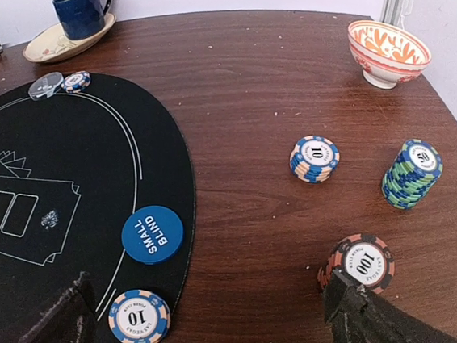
| the red-patterned bowl at <379, 46> offset from fingertips (inches) | right 9, up 4, forward 11 |
| horizontal and vertical TCP correction for the chip at <138, 319> (inches) | left 2, down 3 |
| end effector tip to the blue disc at <153, 233> distance (inches) | 4 |
